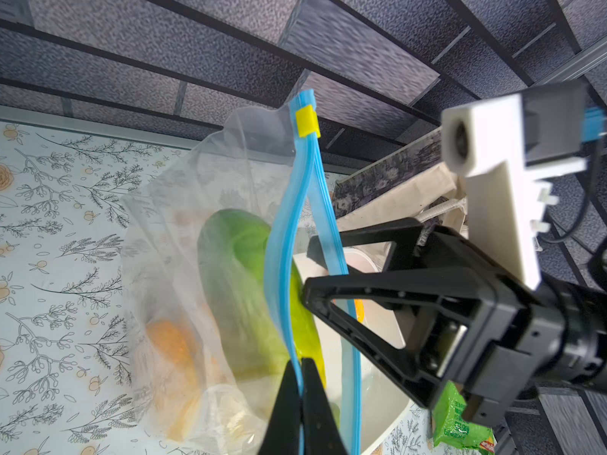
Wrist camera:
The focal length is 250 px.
Query: is the point at [551, 264] behind the point at [429, 380] depth-wise
Result: yep
Query: is the point at [564, 42] behind the point at [420, 281] depth-wise
Result: yep
Query: is the point at [128, 30] behind the point at [580, 415] depth-wise
Result: nope
